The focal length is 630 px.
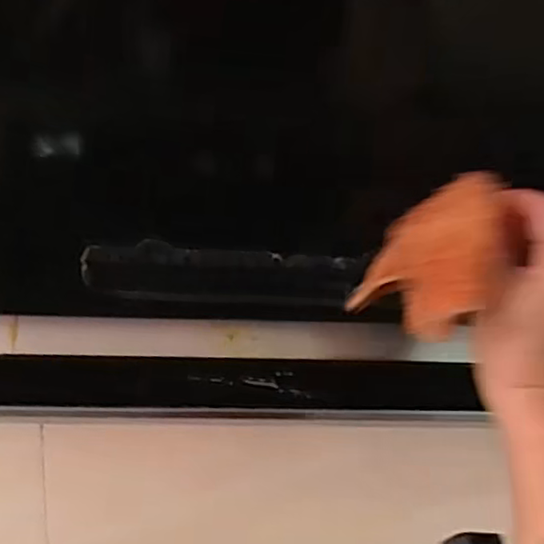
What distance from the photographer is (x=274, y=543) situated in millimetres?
725

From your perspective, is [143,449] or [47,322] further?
[143,449]

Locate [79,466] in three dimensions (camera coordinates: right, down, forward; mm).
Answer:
(-200, 202, 656)

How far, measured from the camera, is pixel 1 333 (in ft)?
1.600

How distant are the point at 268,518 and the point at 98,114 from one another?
0.632m

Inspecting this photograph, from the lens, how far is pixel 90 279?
0.440 metres

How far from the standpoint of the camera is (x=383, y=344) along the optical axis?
0.483m

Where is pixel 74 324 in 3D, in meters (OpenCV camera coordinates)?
(-0.158, 0.042, 0.502)

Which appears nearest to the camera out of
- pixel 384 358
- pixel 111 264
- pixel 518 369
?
pixel 518 369

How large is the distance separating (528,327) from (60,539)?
54.7 centimetres

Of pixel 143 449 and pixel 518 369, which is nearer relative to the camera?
pixel 518 369

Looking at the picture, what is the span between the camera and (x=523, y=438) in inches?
13.91

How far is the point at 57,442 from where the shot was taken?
2.093 feet

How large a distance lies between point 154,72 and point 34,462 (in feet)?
1.924

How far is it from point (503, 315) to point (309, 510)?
0.431 metres

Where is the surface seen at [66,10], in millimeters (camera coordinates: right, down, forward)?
(-300, -380, 908)

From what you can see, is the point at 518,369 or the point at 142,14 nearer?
the point at 518,369

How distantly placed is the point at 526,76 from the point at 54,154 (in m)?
0.683

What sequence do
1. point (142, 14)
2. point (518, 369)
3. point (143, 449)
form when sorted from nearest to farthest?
point (518, 369) → point (143, 449) → point (142, 14)

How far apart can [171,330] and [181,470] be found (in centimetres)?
25.3

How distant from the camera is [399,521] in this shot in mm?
692

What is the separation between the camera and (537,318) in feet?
1.163

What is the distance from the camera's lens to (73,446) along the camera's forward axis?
2.120 ft
